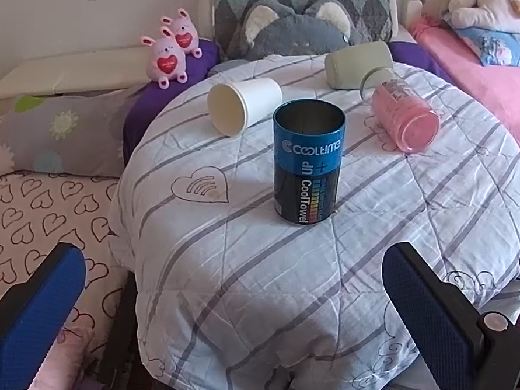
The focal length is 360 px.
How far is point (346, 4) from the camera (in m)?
1.194
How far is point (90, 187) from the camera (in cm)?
109.1
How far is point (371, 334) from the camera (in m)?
0.264
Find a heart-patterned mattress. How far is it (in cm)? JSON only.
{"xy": [6, 213], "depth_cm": 100.8}
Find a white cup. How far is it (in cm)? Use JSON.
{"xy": [244, 105], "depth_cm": 45.7}
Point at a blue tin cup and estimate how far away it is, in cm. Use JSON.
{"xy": [308, 162], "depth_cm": 30.5}
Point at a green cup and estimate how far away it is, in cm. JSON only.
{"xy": [358, 65], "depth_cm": 54.9}
